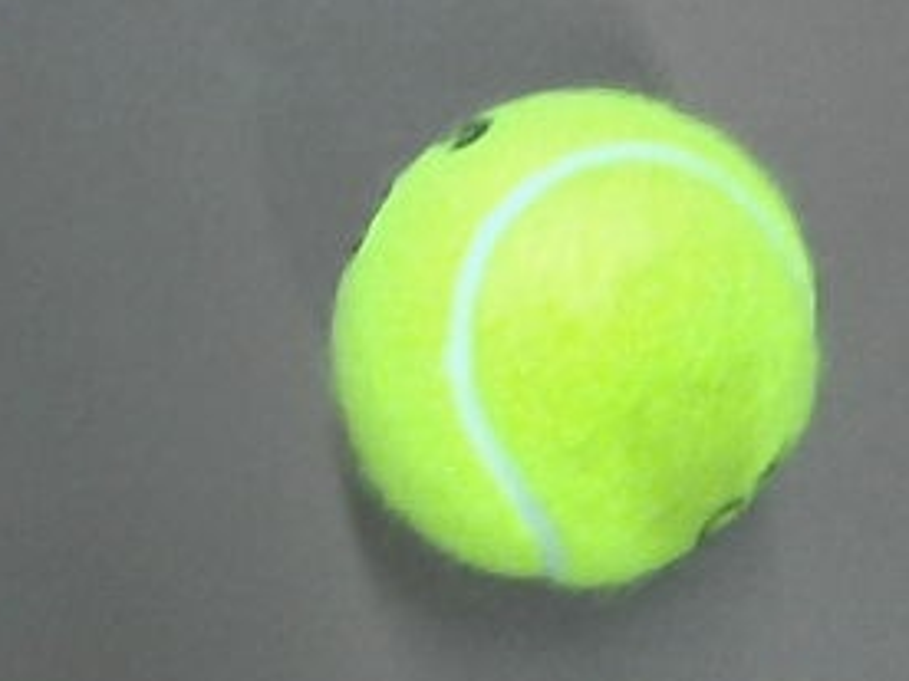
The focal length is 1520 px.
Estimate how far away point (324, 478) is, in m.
0.248
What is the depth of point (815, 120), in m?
0.255
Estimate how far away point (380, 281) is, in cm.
20.1
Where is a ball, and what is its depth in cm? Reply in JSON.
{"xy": [578, 356], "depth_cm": 19.0}
